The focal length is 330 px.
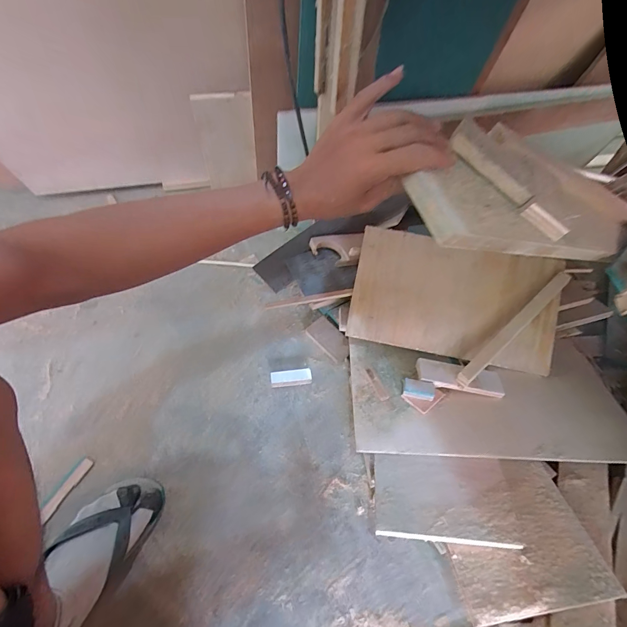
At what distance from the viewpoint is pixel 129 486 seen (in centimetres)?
55.4

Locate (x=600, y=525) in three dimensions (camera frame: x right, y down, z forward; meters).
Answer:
(0.407, 0.300, 0.475)

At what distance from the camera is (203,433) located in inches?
24.52

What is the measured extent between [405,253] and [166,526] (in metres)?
0.626

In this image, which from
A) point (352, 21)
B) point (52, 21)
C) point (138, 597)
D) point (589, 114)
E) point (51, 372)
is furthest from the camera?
point (589, 114)

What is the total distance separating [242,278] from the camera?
2.887 feet

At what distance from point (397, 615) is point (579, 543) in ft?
0.872

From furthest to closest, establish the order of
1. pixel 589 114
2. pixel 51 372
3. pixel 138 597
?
pixel 589 114 > pixel 51 372 > pixel 138 597

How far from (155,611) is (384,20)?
0.913 meters

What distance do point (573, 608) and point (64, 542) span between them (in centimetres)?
68.4

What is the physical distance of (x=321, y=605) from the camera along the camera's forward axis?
475 millimetres

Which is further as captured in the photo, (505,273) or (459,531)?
(505,273)

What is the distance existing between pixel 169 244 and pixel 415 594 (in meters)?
0.579

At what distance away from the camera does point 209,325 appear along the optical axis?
30.11 inches

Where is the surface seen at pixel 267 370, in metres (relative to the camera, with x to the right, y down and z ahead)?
(-0.097, 0.121, 0.710)

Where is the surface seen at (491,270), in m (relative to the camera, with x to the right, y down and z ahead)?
(0.341, -0.083, 0.640)

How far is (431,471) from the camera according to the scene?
504 mm

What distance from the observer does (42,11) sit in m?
0.544

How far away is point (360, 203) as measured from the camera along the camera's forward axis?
325 mm

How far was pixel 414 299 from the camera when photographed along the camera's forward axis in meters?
0.642

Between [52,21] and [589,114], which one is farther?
[589,114]

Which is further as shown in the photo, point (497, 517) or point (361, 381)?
point (361, 381)

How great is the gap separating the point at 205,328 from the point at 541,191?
65.7 centimetres
